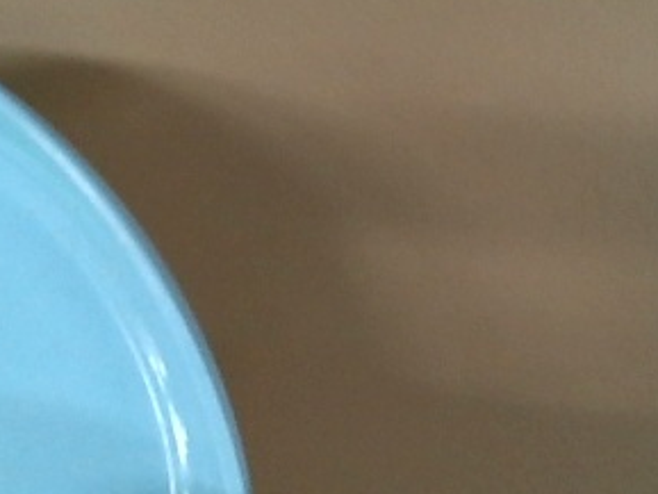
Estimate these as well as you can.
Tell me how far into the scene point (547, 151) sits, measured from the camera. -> Estimated at 9.1 in.
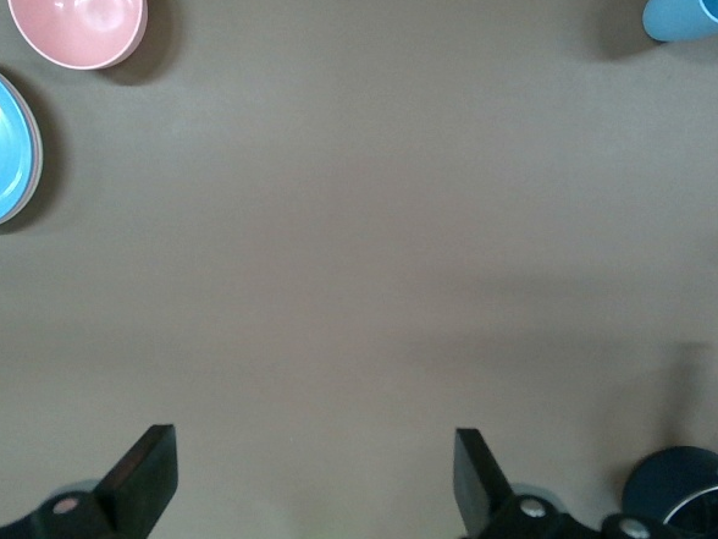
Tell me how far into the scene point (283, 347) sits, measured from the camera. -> Estimated at 23.6 in.
